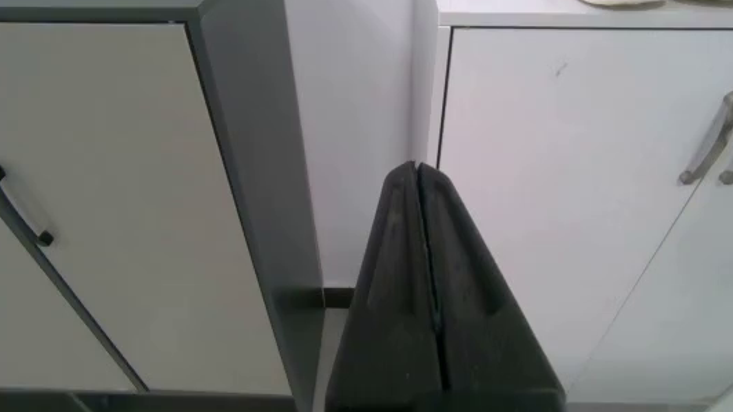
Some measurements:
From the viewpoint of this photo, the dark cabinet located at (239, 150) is 39 cm away.
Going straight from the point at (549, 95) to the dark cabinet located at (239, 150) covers 25 cm.
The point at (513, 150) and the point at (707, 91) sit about 14 cm from each other.
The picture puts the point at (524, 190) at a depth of 38 cm.
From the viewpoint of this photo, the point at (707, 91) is 31 cm away.
